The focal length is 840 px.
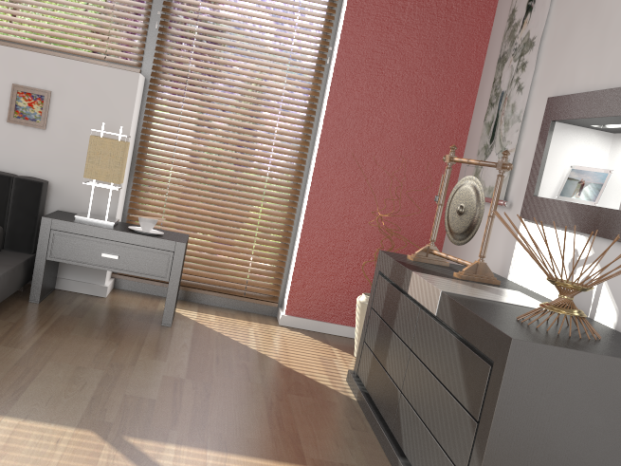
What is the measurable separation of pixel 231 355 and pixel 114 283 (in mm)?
1287

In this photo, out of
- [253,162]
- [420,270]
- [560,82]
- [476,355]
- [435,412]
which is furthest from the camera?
[253,162]

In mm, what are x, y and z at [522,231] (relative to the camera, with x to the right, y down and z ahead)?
(898, -6, 3622)

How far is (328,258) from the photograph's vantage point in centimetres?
469

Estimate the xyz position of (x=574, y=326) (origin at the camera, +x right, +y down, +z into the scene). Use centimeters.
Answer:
(75, 27, 244)

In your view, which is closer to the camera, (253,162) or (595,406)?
(595,406)

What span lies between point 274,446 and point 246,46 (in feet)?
8.72

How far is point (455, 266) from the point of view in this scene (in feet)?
11.9

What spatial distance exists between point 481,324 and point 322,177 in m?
2.49

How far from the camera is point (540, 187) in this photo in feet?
11.6

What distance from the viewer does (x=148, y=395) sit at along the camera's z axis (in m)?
2.96

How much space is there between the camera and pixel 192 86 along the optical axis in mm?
4706

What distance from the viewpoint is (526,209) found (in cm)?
358

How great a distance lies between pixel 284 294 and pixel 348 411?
166 cm

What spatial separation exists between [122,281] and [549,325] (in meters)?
2.98

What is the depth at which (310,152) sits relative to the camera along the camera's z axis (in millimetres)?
4830

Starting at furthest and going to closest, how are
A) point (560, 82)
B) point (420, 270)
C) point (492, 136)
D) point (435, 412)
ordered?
point (492, 136)
point (560, 82)
point (420, 270)
point (435, 412)

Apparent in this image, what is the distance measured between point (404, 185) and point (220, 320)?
125cm

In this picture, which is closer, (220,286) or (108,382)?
(108,382)

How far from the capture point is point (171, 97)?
4.69 meters

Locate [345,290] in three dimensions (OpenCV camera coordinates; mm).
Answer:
(196, 325, 4723)

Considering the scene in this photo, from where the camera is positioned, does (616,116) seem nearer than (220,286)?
Yes

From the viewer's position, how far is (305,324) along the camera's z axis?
4.70m
